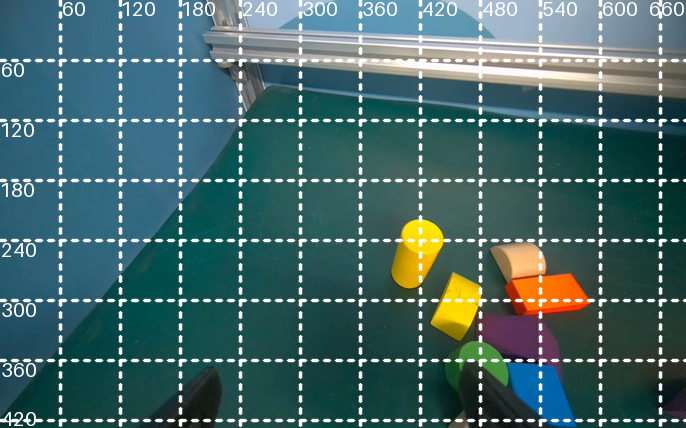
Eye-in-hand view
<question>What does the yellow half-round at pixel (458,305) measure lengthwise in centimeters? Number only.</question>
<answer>4.6</answer>
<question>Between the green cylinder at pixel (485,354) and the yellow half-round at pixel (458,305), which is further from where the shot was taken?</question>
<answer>yellow half-round</answer>
